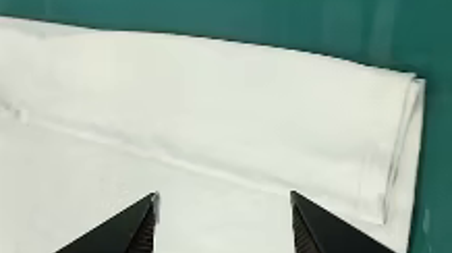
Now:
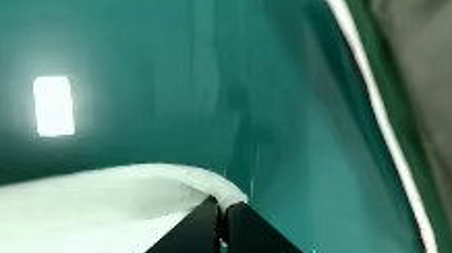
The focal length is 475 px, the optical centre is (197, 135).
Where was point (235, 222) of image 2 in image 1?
on the gripper
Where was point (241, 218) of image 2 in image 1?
on the gripper
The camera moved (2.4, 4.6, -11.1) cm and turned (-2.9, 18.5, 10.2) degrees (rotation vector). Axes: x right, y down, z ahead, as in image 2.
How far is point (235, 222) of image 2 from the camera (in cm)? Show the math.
Match in image 1: it moves with the camera, so can't triangulate
Estimated depth ≈ 14.3 cm
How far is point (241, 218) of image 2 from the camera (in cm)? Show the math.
Match in image 1: it moves with the camera, so can't triangulate
Estimated depth ≈ 14.4 cm
